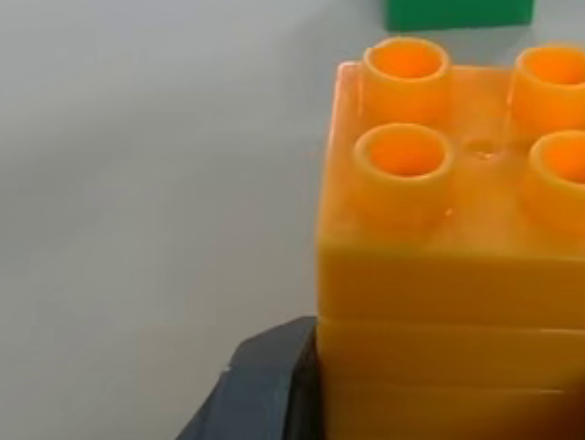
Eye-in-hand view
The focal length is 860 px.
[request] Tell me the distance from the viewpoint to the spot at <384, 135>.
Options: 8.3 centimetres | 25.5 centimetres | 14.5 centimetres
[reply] 8.3 centimetres
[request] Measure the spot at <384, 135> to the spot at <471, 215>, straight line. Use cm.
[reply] 1.1 centimetres
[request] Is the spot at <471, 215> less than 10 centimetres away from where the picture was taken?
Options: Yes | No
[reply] Yes
